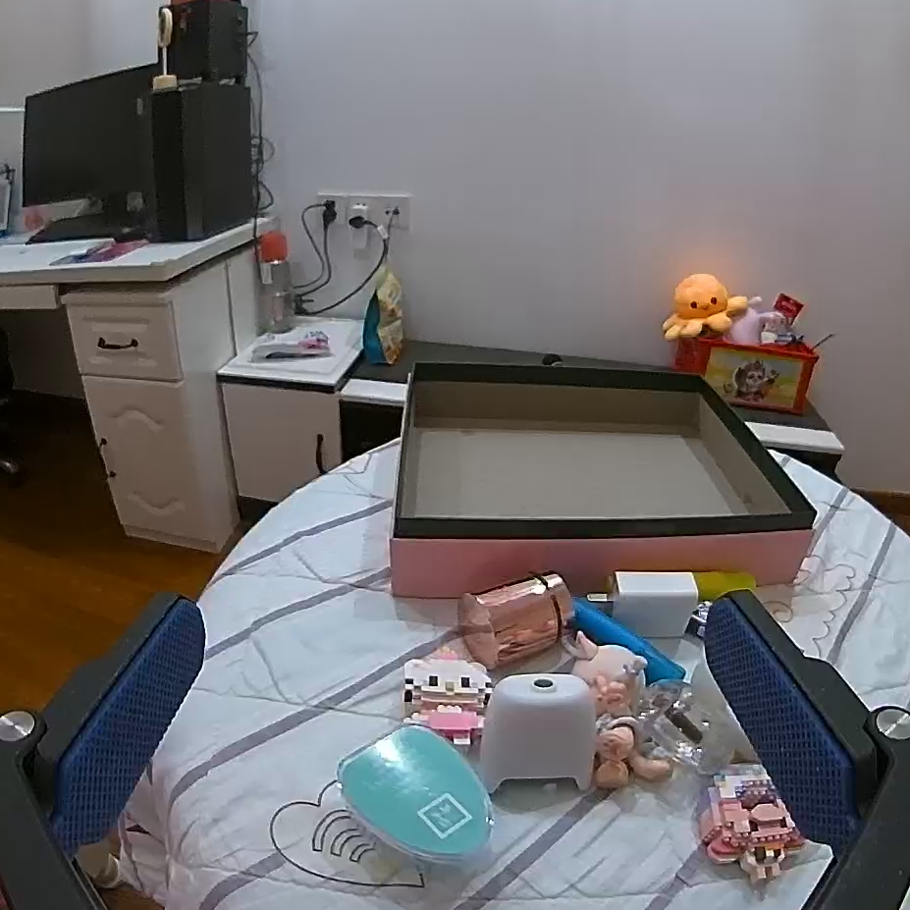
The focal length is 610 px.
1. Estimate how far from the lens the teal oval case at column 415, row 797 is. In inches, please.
8.1
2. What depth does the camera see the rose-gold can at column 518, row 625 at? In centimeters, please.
30.4
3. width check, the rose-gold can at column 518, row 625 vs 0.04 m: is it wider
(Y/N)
Y.
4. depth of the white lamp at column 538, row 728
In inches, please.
9.3
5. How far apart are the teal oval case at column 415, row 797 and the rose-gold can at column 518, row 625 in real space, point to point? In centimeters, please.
11.7
